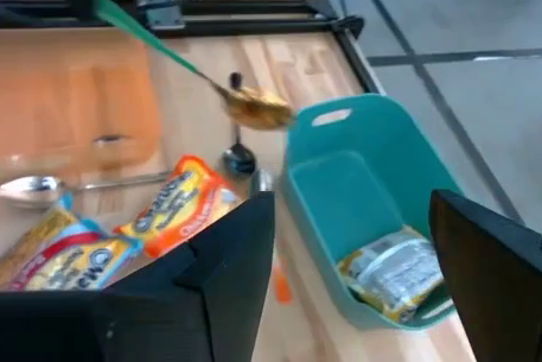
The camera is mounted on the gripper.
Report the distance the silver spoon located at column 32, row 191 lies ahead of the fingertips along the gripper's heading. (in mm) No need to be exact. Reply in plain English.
Around 275 mm to go.

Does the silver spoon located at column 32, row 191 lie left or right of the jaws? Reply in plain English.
Left!

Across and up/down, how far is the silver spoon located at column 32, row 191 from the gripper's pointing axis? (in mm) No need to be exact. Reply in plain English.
The gripper should go 328 mm to the left and 138 mm down.

